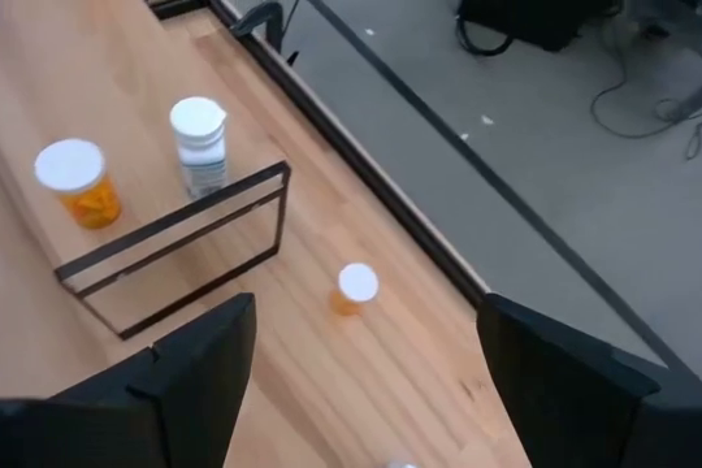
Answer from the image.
Query: The round white cap at x=356, y=277 — how wide is it in reality, in mm? Number only.
Result: 45
Query: need width of the white bottle at x=198, y=116
(Unit: mm) Number only.
Result: 34
